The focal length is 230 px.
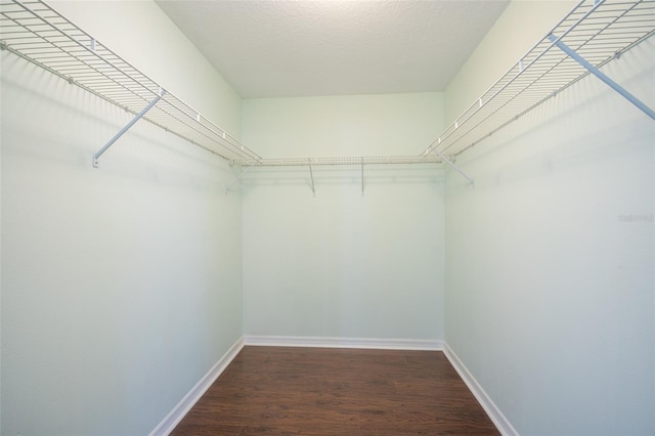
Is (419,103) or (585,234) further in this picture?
(419,103)

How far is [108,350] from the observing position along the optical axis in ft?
3.65

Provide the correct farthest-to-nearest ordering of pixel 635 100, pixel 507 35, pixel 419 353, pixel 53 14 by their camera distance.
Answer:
pixel 419 353 → pixel 507 35 → pixel 53 14 → pixel 635 100

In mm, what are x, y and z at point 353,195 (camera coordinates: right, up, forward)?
(273, 230, 2428)

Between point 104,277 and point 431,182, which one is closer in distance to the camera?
point 104,277

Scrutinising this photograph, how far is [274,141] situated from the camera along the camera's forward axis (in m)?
2.48

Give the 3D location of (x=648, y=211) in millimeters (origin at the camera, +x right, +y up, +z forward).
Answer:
(1057, 22, 766)

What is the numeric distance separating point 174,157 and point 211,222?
61cm

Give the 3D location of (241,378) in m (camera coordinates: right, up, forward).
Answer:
(-0.74, -1.37, 1.99)

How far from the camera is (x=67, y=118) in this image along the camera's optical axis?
3.10ft

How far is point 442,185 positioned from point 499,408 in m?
1.79

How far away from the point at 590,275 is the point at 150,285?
213cm

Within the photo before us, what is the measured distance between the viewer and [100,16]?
1057mm

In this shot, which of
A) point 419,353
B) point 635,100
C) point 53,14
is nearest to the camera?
point 635,100

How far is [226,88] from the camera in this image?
218 centimetres

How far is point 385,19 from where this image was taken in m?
1.48

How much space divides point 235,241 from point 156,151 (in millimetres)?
1169

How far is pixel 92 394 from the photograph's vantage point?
1.04 meters

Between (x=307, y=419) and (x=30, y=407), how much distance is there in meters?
1.37

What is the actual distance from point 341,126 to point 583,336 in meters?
2.25

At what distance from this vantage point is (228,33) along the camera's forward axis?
1599 mm

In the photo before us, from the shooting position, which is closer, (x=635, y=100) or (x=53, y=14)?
(x=635, y=100)

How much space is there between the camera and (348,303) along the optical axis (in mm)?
2445
